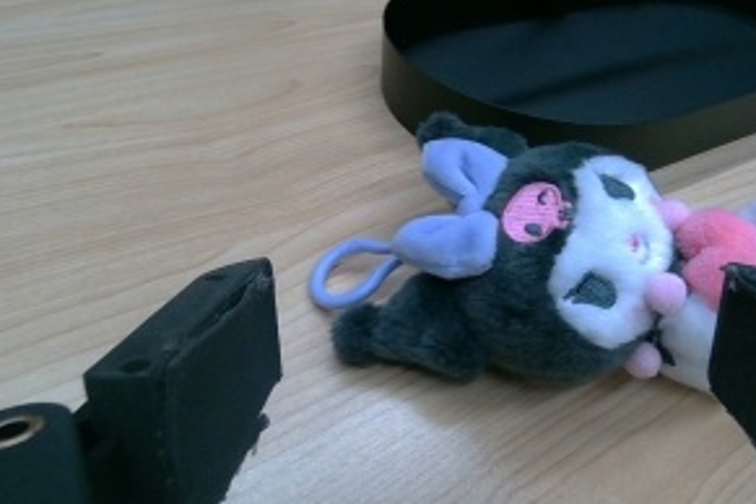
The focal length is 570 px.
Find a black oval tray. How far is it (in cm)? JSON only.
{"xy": [645, 53], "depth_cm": 33.3}
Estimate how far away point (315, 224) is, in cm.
20.5
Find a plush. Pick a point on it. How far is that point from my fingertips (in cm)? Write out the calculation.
Where the fingertips would meet: pixel (489, 297), depth ≈ 11.4 cm
Plush: pixel (562, 292), depth ≈ 14.1 cm
Ahead = object depth − fingertip depth = 14.1 − 11.4 = 2.7 cm
Right of the fingertips ≈ 2.0 cm
Down from the fingertips ≈ 0.0 cm
Straight-line distance = √(ahead² + right² + down²) = √(2.7² + 2.0² + 0.0²) = 3.4 cm
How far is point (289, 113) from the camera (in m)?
0.252
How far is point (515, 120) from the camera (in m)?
0.215
